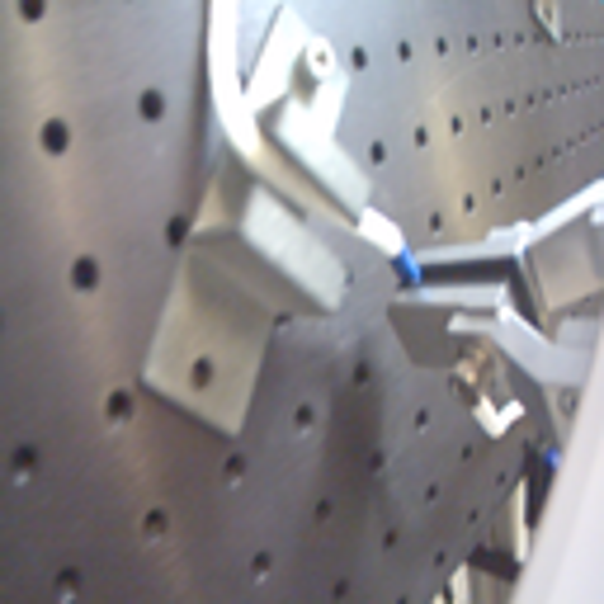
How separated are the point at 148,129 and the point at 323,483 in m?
0.092

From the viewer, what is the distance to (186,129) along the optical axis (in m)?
0.120

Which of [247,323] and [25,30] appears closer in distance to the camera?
[25,30]

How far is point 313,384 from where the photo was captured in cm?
14.6

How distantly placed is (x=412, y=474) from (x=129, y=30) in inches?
5.64

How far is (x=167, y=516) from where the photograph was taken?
0.118 metres

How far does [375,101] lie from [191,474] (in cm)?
10.7

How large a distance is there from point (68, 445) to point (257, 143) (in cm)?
6.7

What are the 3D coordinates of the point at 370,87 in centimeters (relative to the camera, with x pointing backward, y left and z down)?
(-15.9, -2.1, -5.5)

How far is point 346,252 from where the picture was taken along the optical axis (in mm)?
153

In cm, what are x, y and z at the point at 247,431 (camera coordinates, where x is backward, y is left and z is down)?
(-13.2, 1.6, 2.6)

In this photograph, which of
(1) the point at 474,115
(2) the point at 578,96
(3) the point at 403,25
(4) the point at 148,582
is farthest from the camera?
(2) the point at 578,96

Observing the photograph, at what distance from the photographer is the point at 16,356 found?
95 millimetres

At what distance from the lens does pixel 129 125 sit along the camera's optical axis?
110 millimetres

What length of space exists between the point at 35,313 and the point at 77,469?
0.028 metres

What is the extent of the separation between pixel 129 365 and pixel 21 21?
0.217 ft

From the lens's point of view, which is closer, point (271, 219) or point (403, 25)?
point (271, 219)

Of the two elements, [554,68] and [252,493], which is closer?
[252,493]

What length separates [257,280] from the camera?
115mm

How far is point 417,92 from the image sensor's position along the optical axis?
0.574ft

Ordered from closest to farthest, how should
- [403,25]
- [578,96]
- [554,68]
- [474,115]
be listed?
[403,25] < [474,115] < [554,68] < [578,96]

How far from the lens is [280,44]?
5.23 inches

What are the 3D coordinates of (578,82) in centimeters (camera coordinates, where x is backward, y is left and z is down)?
(-27.9, -17.7, -11.0)
